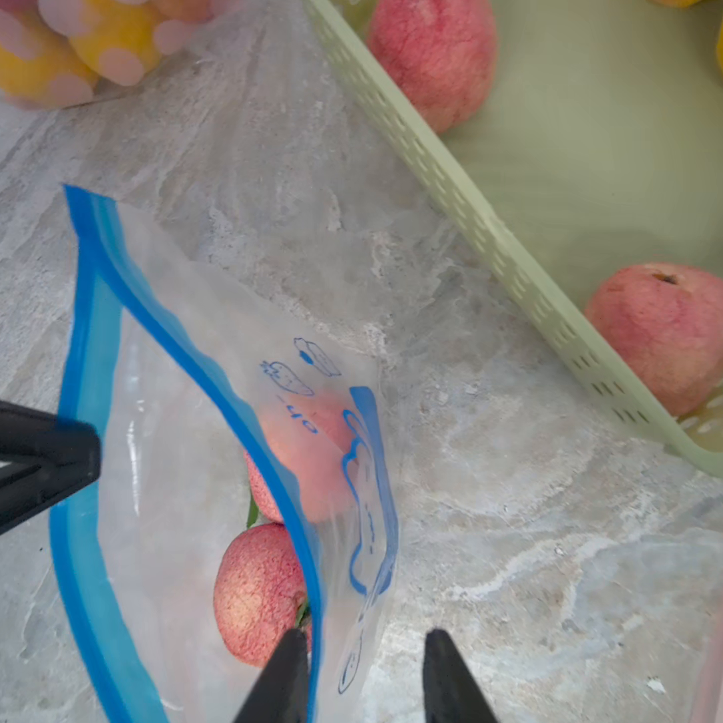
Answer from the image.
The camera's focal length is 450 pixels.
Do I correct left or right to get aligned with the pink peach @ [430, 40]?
The pink peach @ [430, 40]? right.
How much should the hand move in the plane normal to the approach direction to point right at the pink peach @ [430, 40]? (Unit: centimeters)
Go 2.7 centimeters right and 13.5 centimeters up.
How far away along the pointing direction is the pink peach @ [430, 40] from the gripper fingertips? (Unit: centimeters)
The pink peach @ [430, 40] is 19.8 centimeters ahead.
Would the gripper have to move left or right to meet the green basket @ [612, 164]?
It's right for the green basket @ [612, 164].
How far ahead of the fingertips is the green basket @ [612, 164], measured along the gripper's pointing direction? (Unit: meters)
About 0.217 meters, forward only.
